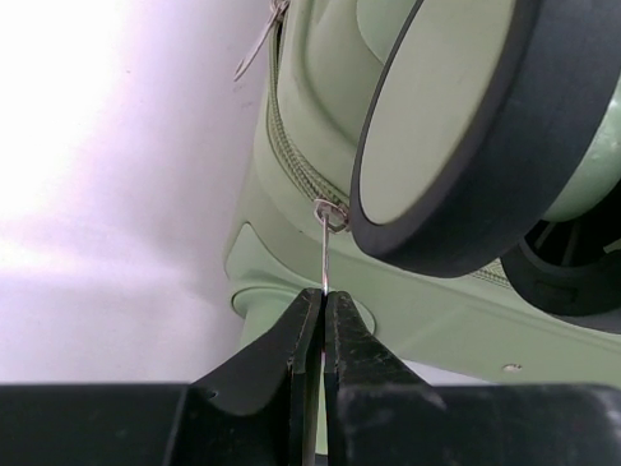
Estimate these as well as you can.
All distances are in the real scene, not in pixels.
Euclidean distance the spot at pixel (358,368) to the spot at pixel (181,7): 357 mm
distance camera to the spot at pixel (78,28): 324 mm
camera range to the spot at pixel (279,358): 92 mm
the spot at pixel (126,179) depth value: 280 mm
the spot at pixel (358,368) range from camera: 85 mm
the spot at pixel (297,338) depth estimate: 102 mm
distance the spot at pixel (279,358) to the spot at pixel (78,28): 310 mm
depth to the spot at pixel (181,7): 371 mm
